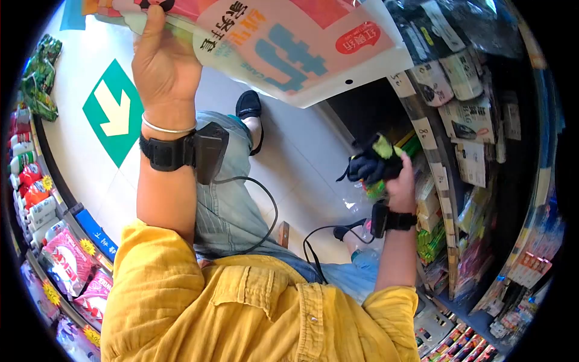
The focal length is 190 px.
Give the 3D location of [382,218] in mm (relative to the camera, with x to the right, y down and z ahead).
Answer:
(190, 92, 333)

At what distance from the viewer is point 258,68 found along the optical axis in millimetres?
164

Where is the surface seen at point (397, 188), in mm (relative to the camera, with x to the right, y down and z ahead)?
(232, 32, 343)

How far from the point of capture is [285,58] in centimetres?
15.2

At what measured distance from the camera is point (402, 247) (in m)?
0.292

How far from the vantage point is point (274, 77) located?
6.93 inches

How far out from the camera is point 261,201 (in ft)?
2.239

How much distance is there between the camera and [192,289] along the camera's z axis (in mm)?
153

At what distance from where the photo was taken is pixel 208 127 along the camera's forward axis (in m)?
0.172

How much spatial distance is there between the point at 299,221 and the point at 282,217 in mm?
79

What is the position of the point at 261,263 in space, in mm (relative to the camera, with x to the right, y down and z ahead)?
(-45, 151, 280)

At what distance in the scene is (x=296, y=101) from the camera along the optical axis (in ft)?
0.761

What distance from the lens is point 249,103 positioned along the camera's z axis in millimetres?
574
